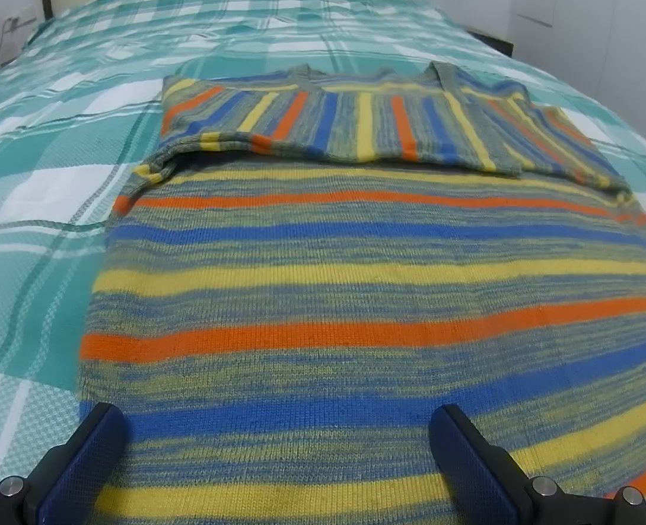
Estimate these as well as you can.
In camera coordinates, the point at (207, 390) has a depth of 9.9 cm.
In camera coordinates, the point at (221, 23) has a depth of 84.1 cm.
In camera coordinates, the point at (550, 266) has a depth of 15.1 cm.
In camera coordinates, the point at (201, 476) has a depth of 7.9 cm.
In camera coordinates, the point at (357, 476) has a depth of 8.3 cm.
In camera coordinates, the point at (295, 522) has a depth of 7.3 cm.
